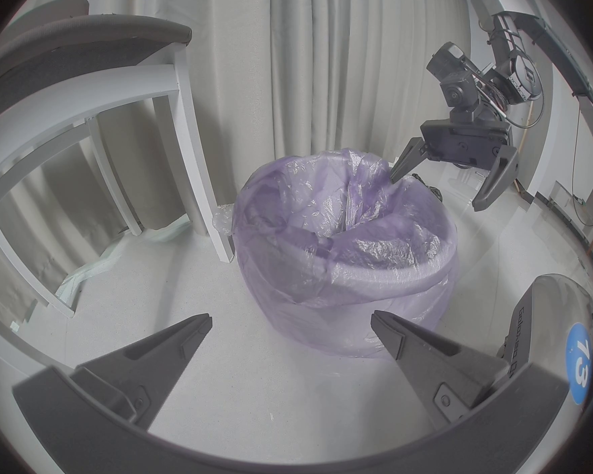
Query: Which has more distance from the camera: point (x=429, y=111) or point (x=224, y=161)? Answer in JSON.
Result: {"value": "point (x=429, y=111)"}
Query: Find the difference in distance from the camera, point (x=422, y=102) versus point (x=202, y=81). Measure in centimeters. Answer in JSON.
Result: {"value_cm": 51.3}
Query: Figure out whether point (x=236, y=379) or point (x=283, y=136) is nearer the camera. Answer in JSON.
Result: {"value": "point (x=236, y=379)"}
